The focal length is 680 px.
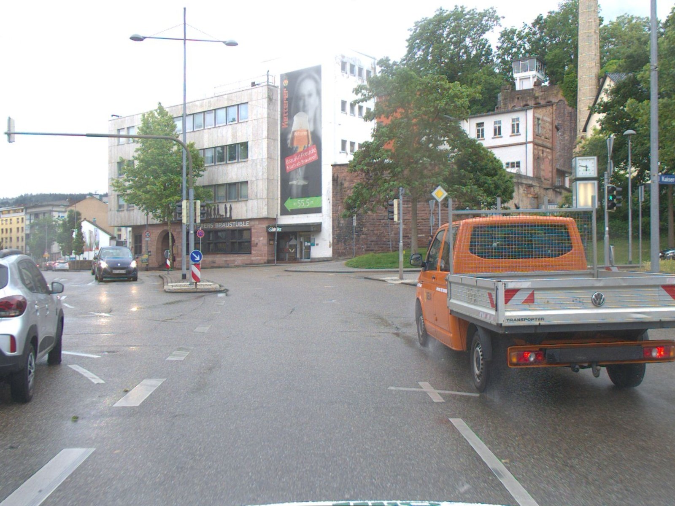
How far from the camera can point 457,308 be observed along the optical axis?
27.7 feet

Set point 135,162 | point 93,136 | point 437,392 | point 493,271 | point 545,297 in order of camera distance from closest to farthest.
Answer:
point 545,297 → point 437,392 → point 493,271 → point 93,136 → point 135,162

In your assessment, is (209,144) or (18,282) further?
(209,144)

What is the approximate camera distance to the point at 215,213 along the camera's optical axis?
2459 inches

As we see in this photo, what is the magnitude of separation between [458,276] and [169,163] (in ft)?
173

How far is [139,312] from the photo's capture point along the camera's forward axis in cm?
1700

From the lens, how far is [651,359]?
565cm

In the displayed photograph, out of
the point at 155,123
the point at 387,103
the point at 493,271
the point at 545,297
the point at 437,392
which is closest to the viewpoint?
the point at 545,297

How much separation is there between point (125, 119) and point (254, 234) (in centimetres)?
2217

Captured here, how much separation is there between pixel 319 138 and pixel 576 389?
50.8m

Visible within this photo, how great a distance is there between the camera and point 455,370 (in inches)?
336

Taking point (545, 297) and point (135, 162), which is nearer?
point (545, 297)

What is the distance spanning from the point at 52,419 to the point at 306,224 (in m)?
49.4

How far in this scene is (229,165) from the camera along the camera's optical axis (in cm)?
6137

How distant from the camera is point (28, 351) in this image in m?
6.74

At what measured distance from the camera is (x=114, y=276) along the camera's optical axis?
104 ft

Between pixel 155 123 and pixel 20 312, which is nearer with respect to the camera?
pixel 20 312

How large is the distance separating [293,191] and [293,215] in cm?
200

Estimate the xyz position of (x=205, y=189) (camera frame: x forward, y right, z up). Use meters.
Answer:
(60.50, -11.66, 5.32)

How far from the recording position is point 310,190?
57.1 meters

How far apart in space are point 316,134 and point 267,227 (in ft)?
28.2

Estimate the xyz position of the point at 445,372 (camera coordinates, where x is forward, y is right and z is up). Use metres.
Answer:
(8.53, 1.36, -1.43)

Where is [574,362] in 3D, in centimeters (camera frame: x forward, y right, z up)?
(615, 215, -94)
